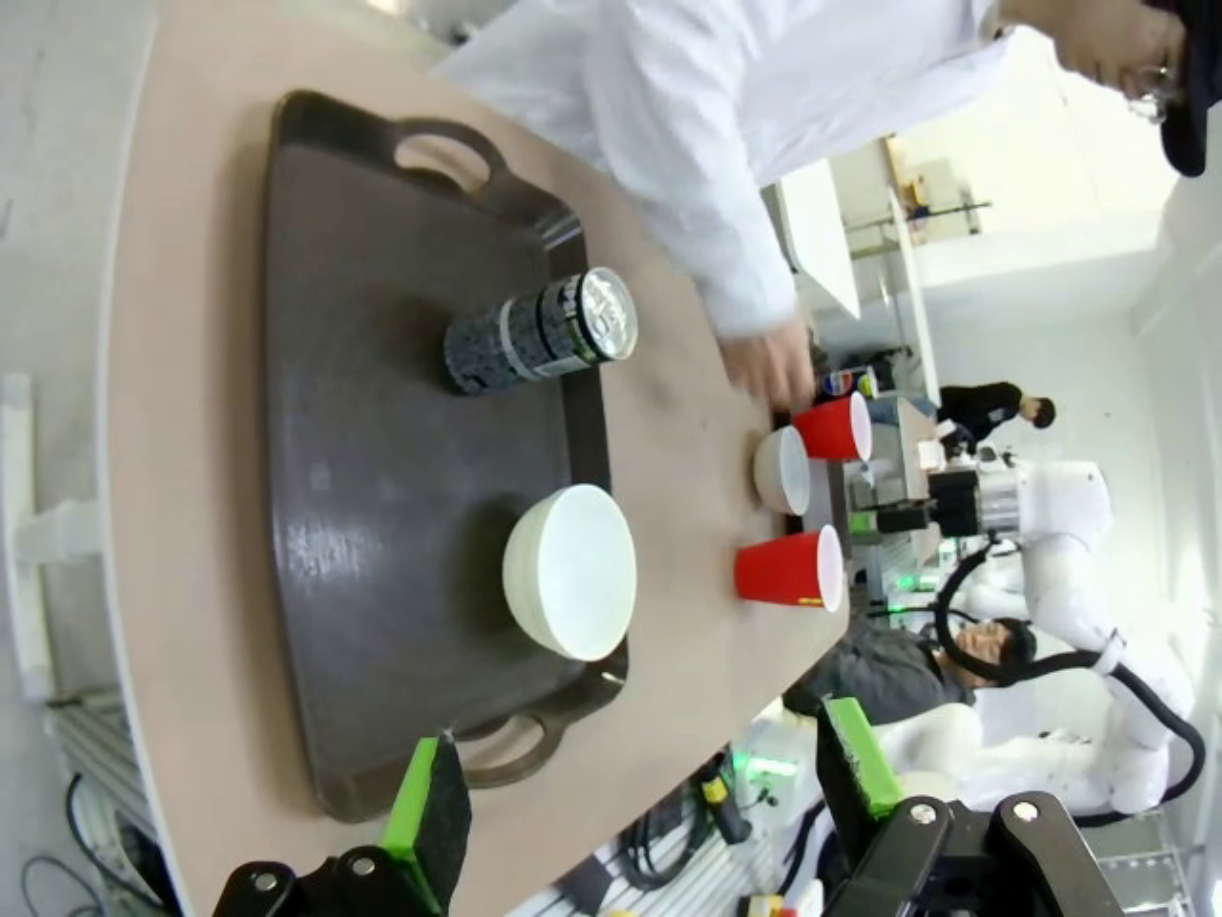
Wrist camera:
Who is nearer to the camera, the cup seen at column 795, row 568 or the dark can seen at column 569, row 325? The dark can, it seems.
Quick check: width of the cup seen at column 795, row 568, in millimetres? Close to 75 mm.
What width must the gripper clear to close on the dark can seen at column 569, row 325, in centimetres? Probably around 5 cm.
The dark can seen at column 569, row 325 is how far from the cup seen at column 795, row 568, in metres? Estimated: 0.48 m.
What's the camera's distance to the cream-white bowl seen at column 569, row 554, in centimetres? The camera is 42 cm from the cream-white bowl seen at column 569, row 554.
